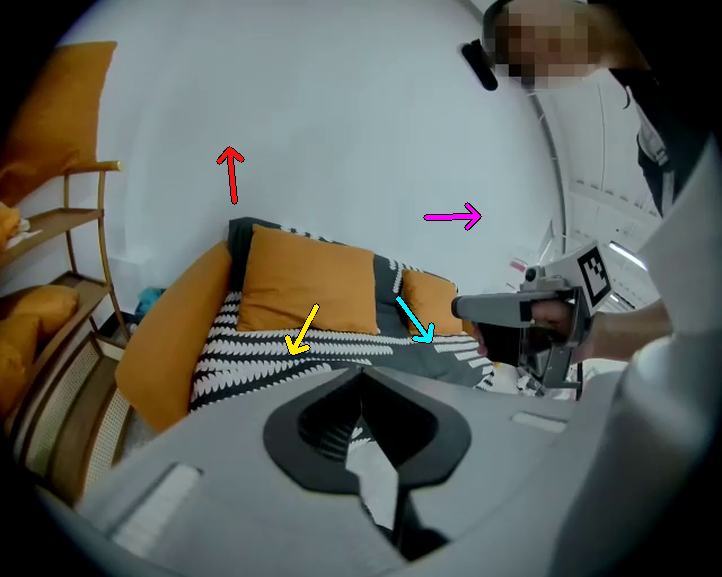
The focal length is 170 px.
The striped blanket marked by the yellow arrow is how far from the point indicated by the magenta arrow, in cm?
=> I get 152.0 centimetres.
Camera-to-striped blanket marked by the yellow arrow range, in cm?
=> Around 47.3 centimetres.
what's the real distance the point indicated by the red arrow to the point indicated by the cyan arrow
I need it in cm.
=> 127.1 centimetres
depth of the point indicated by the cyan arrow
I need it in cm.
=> 85.2 centimetres from the camera.
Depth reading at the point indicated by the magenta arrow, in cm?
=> I'd estimate 113.5 centimetres.
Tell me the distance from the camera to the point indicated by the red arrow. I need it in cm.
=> It's about 45.0 centimetres away.
